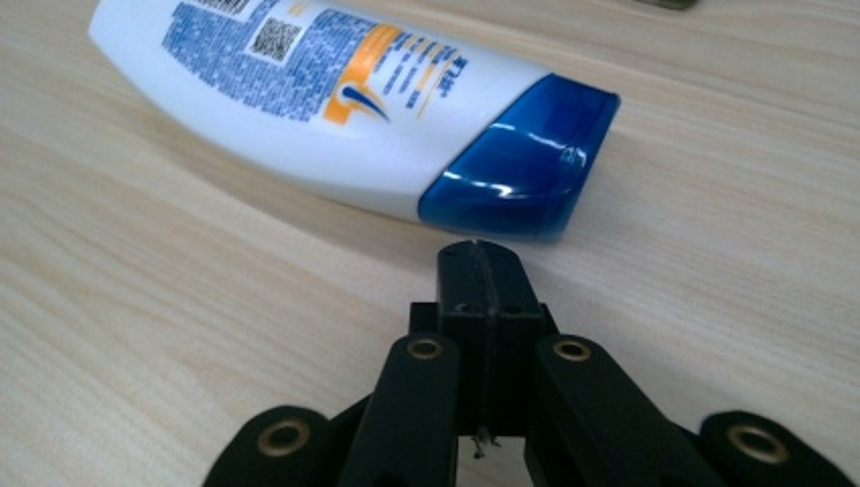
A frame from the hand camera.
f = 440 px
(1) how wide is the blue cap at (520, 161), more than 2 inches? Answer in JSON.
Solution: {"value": false}
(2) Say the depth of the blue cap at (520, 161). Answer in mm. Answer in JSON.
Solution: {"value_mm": 109}
